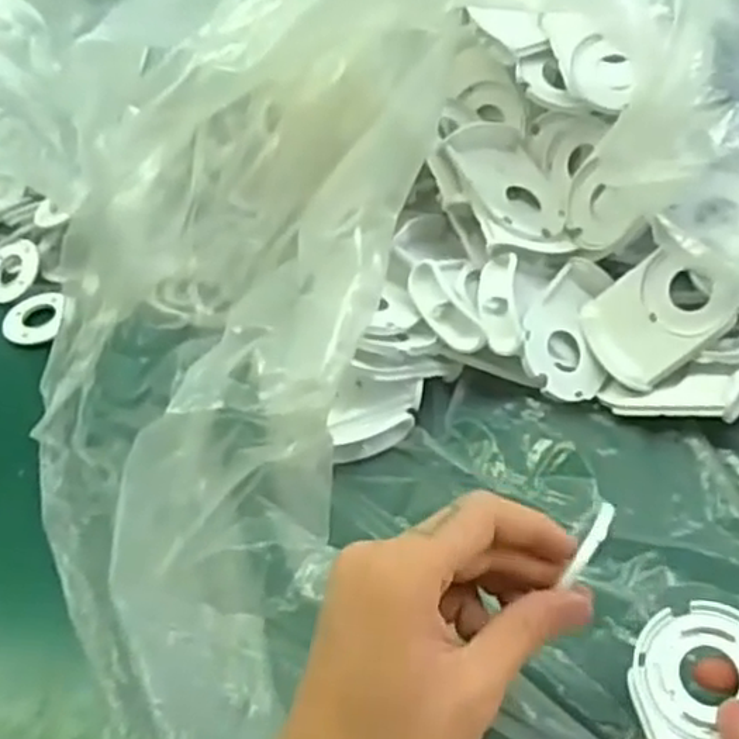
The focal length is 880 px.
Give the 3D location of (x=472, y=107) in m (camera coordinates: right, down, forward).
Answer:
(0.065, -0.165, 0.542)

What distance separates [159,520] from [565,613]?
196 millimetres

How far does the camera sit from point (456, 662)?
28.6 cm

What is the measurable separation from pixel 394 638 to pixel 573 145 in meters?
0.333

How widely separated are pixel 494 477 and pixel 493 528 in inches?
5.87

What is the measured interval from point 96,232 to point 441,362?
0.646 ft

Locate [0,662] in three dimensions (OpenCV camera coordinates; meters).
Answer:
(-0.167, 0.132, 0.418)

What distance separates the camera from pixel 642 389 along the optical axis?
45.8cm

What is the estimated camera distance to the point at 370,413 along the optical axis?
468mm

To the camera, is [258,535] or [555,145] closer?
[258,535]

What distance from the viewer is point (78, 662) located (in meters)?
0.409

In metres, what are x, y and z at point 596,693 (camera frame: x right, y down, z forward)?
(0.096, 0.136, 0.372)

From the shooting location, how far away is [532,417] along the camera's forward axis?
46.6cm

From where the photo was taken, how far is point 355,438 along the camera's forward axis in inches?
18.02

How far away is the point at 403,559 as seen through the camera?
287 millimetres

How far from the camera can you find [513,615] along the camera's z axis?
0.999 ft

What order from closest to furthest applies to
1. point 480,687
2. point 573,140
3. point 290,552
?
point 480,687, point 290,552, point 573,140

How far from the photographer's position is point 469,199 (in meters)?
0.488

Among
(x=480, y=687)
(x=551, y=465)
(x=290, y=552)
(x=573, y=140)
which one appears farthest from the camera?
(x=573, y=140)

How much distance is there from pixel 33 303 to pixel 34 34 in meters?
0.184

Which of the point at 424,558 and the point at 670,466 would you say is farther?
the point at 670,466

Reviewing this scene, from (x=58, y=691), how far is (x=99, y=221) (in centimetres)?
22.7

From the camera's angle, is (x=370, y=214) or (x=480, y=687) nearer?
(x=480, y=687)
